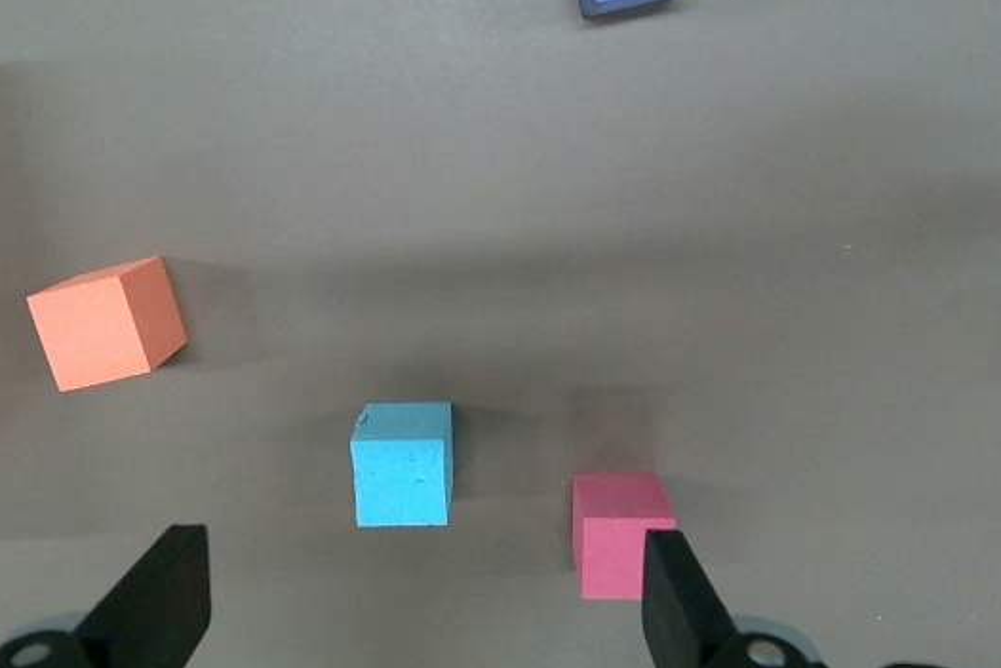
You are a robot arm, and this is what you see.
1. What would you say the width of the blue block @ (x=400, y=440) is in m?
About 0.061 metres
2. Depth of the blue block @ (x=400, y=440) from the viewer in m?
About 0.452 metres
